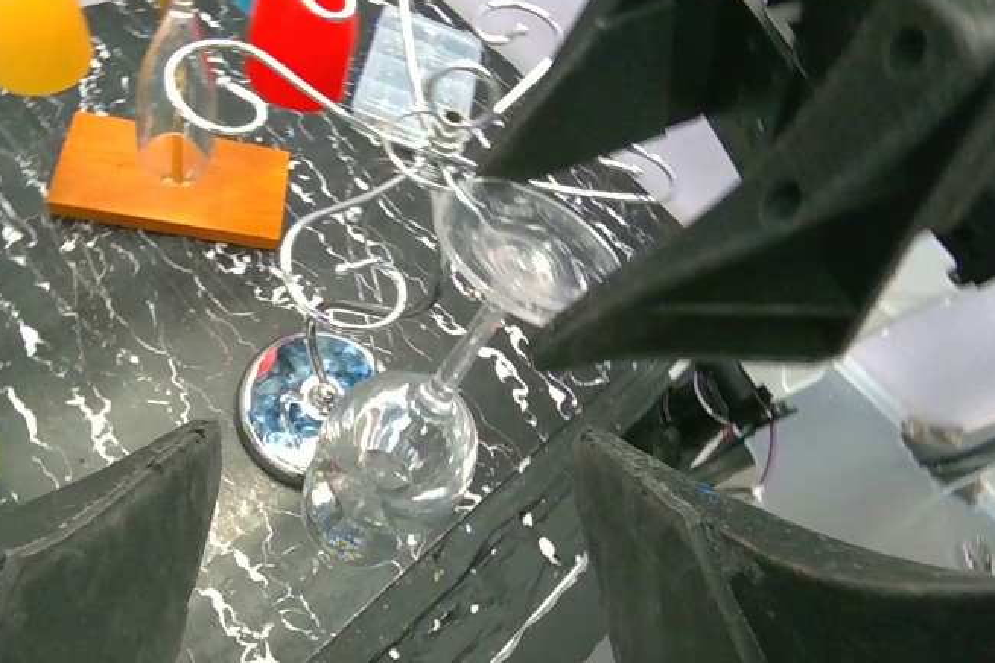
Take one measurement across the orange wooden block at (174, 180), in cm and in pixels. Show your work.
Actual size ≈ 21.0 cm
Opposite edges: (58, 161), (283, 198)
Size in pixels = √((283 − 58)² + (198 − 161)²) = 228 px
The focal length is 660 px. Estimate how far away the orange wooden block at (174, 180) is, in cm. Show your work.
Distance from the camera = focal length × actual size ÷ size in pixels = 660 × 21.0 ÷ 228 = 60.8 cm
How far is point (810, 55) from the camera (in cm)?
15.5
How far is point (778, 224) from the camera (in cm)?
13.3
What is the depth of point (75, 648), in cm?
8.4
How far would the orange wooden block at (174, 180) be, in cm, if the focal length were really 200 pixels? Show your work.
Distance from the camera = focal length × actual size ÷ size in pixels = 200 × 21.0 ÷ 228 = 18.4 cm
